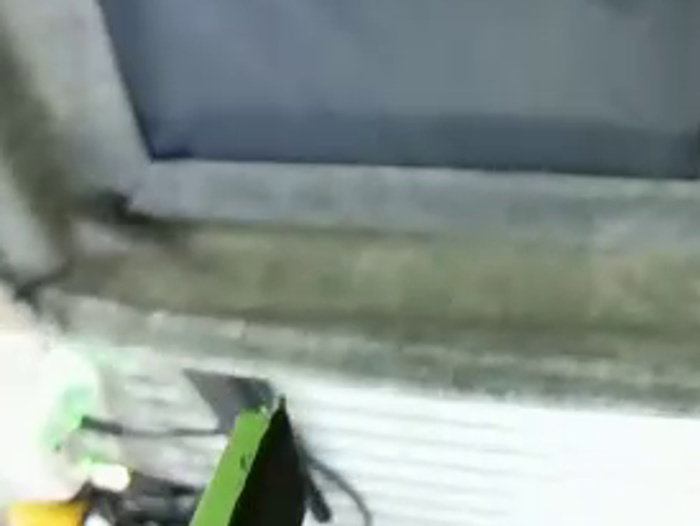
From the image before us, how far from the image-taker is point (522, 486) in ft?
2.37

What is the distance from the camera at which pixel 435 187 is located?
328 millimetres

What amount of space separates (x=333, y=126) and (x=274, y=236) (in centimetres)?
5.4

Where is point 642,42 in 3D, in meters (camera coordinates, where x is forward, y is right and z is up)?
(0.265, 0.087, 0.066)

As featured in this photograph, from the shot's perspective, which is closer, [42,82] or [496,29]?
[496,29]

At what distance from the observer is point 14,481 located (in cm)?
70.4

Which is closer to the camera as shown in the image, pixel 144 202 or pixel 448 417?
pixel 144 202

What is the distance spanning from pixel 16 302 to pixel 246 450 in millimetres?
225

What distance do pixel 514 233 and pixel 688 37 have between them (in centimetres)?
9.8

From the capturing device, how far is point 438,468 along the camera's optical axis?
0.74 m

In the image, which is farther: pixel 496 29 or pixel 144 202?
pixel 144 202

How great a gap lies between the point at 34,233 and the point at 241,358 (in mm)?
92

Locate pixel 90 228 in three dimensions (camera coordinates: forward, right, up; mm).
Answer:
(357, -101, 12)

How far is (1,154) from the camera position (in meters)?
0.31

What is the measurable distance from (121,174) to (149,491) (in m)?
0.55

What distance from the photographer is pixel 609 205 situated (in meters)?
0.31

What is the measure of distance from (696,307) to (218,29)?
184 mm

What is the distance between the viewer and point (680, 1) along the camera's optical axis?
25.2 cm

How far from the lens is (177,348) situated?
1.048 feet

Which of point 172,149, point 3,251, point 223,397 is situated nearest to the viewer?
point 3,251

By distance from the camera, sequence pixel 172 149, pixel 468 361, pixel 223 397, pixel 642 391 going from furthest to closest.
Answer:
pixel 223 397, pixel 172 149, pixel 468 361, pixel 642 391

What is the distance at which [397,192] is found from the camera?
0.34 meters

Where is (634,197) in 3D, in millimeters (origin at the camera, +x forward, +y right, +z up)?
(305, 95, 21)
